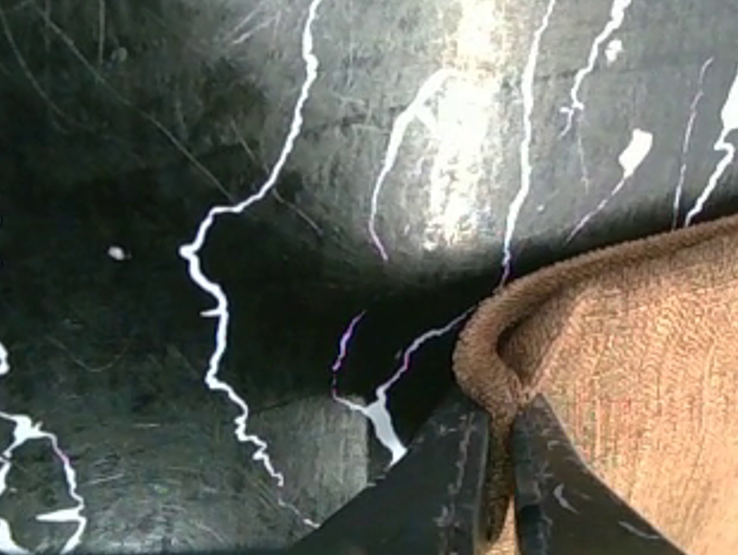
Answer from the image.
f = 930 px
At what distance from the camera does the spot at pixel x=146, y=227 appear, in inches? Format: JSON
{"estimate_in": 4.4}

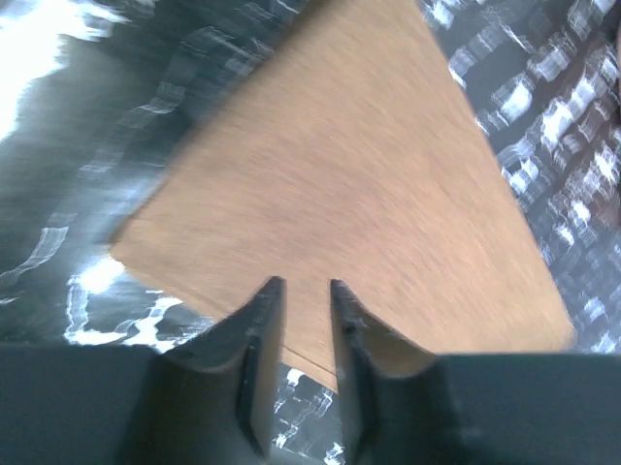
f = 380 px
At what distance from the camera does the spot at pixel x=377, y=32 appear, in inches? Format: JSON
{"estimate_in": 9.0}

